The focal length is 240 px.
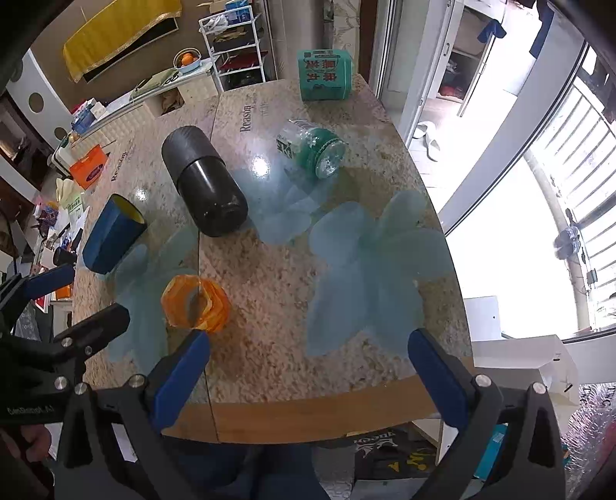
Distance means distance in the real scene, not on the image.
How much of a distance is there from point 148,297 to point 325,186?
0.957 ft

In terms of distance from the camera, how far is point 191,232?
29.7cm

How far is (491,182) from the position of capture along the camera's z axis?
468mm

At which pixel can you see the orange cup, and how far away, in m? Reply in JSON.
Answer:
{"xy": [194, 304], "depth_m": 0.266}

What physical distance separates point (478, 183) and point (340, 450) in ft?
3.19

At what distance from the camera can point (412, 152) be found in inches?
50.14

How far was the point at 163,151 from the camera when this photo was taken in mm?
270

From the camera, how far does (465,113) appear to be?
132.6cm

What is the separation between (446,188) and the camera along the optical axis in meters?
1.20

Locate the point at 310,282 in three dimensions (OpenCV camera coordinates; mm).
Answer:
(0, 22, 269)

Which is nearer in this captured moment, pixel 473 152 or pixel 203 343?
pixel 203 343

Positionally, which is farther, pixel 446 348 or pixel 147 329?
pixel 147 329

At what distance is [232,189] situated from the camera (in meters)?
0.25

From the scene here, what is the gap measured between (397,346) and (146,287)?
0.34m

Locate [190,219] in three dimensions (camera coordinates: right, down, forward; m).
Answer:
(-0.173, -0.063, 0.305)

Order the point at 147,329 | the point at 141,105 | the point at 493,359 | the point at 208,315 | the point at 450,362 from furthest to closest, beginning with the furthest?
the point at 141,105 → the point at 493,359 → the point at 147,329 → the point at 208,315 → the point at 450,362

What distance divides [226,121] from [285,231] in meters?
0.28

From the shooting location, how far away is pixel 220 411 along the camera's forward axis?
0.22 metres
